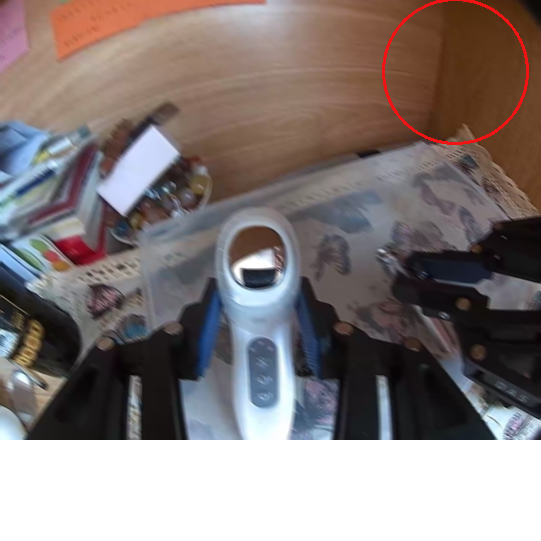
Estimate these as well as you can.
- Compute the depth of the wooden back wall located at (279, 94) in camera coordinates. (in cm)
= 23.2
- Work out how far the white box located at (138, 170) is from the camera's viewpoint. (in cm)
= 15.5
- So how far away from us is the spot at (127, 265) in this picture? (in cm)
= 16.1
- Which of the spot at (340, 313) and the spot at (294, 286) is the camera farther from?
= spot at (340, 313)
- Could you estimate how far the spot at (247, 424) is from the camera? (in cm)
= 7.5
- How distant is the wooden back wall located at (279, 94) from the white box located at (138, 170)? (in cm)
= 16.8
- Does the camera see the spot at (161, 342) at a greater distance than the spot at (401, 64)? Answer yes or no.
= no
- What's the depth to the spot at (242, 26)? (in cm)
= 16.5
